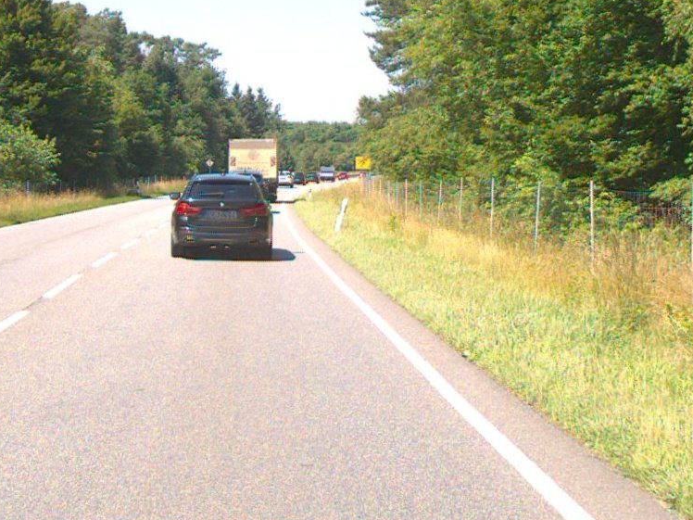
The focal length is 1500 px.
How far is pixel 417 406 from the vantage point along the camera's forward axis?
33.4ft

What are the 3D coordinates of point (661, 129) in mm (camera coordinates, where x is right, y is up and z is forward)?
(8805, 3505, 42583)

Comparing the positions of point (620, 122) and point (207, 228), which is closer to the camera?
point (207, 228)

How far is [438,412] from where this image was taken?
987cm

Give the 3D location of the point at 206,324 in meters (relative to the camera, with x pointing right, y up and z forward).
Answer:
(-1.44, -0.64, 15.28)

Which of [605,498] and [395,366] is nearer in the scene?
[605,498]

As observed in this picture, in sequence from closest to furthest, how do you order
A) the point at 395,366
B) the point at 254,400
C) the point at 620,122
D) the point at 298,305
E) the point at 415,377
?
the point at 254,400, the point at 415,377, the point at 395,366, the point at 298,305, the point at 620,122

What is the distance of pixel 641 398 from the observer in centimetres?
972

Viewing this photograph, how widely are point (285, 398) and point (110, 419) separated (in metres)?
1.41

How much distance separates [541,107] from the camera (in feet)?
124

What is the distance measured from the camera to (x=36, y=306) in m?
16.9

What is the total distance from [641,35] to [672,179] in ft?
13.8

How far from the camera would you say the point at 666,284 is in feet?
47.5

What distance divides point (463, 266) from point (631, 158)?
13.6 meters

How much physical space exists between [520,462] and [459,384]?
3.06m

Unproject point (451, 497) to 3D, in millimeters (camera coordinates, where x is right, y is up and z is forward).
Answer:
(503, -1089, 7360)

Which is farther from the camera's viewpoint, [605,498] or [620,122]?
[620,122]

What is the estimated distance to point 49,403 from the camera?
32.5ft

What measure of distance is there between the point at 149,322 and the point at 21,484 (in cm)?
805

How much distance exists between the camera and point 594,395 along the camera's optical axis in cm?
986

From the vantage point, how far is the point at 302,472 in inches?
310

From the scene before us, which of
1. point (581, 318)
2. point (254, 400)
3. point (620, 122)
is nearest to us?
point (254, 400)

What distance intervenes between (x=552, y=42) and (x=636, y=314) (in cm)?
2306
